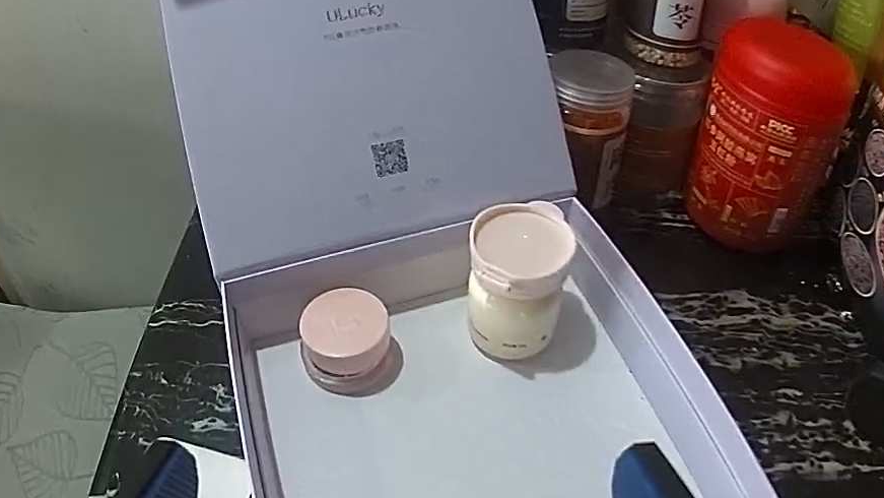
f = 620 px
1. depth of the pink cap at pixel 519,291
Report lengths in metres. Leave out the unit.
0.321
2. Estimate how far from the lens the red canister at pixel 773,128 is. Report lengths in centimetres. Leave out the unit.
34.2
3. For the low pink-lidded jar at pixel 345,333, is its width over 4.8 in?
no
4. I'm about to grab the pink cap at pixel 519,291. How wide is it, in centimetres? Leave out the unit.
5.7
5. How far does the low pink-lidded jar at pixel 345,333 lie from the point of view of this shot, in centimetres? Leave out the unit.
34.3
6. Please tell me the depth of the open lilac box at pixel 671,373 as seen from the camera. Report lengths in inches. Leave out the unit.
12.3
